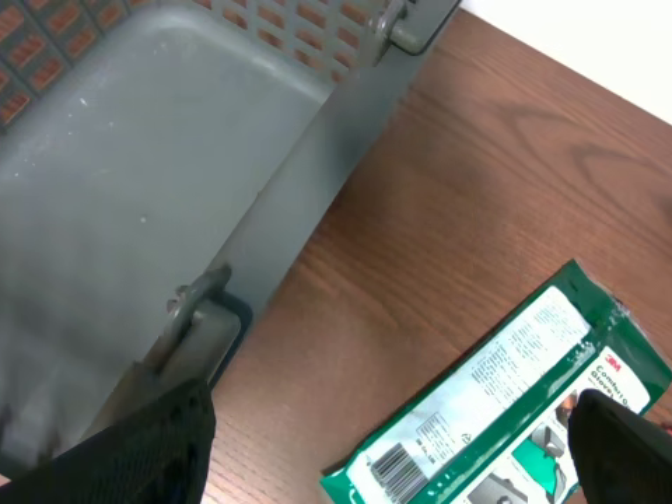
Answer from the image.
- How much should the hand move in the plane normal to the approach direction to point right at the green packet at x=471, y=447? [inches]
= 2.6 to the right, 8.8 down
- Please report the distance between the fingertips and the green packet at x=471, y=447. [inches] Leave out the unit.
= 11.6
